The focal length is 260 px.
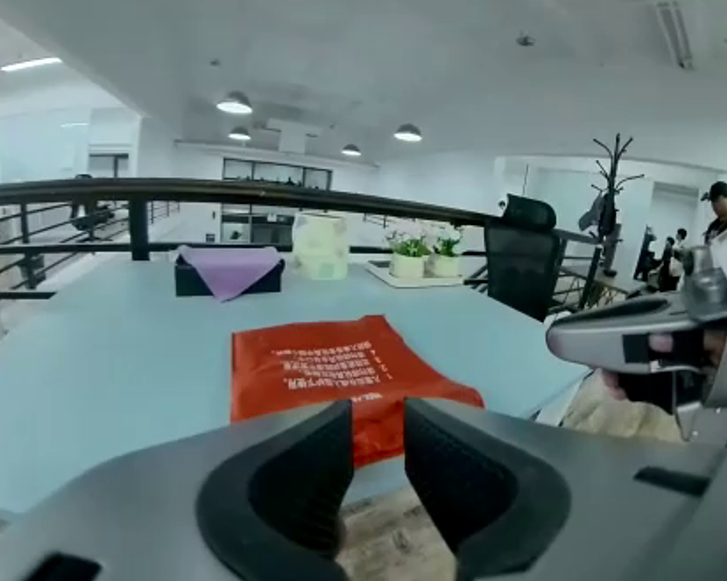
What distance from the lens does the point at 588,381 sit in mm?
1599

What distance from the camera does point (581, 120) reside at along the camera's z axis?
8.361 feet

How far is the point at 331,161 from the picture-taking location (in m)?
6.326

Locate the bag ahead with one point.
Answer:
(338, 375)

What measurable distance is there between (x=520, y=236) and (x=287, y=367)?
1399mm

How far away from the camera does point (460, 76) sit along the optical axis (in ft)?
11.265

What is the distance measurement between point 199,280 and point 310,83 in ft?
17.194

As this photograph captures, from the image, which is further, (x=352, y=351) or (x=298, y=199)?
(x=298, y=199)

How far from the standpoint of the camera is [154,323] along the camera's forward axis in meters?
0.425

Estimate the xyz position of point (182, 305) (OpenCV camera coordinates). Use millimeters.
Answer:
(-381, 36, 505)

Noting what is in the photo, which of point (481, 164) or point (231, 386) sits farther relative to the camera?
point (481, 164)

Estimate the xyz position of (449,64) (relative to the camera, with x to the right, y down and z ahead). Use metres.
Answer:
(1.318, -3.521, 3.198)

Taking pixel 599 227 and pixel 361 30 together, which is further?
pixel 361 30

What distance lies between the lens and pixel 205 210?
5777 millimetres

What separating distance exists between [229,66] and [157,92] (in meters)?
1.283

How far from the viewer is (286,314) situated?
1.803 ft

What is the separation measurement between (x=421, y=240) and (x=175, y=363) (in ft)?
2.264

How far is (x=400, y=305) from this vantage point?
0.676 metres
